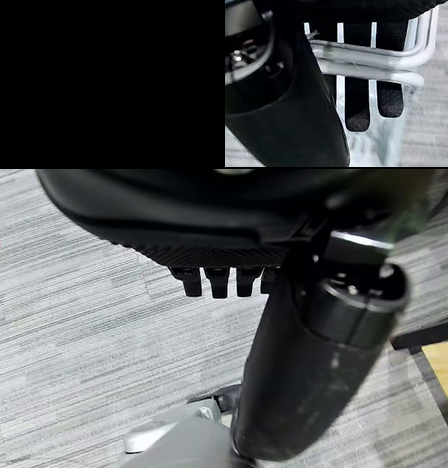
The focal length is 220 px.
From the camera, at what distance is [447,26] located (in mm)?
676

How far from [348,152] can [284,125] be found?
0.139 ft

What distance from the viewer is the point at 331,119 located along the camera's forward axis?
7.3cm

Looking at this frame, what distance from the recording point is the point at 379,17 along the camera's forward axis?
0.085 m

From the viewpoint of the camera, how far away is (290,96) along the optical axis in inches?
2.21

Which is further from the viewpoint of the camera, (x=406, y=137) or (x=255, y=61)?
(x=406, y=137)

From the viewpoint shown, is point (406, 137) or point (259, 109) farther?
point (406, 137)

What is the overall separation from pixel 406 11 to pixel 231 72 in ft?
0.191

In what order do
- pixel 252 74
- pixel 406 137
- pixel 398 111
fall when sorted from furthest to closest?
pixel 406 137
pixel 398 111
pixel 252 74

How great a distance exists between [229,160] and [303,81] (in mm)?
676

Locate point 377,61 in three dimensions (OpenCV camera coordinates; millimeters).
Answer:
(20, -11, 108)

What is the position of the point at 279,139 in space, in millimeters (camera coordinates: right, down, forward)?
(-16, 16, 63)

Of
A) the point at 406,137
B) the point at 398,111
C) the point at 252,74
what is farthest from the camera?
the point at 406,137

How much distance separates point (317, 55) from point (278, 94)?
0.191 feet

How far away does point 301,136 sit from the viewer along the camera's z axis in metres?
0.066

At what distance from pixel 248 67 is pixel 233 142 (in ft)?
2.208

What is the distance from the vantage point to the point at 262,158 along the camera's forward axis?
0.068 m

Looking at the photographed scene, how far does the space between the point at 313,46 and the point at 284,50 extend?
0.056 metres

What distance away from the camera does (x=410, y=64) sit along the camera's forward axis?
0.110 metres

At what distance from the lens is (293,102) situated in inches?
2.27

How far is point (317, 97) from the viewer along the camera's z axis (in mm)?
64

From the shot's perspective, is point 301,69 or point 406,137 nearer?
point 301,69

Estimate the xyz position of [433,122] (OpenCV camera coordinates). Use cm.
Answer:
(27.5, 10.9, 60.5)
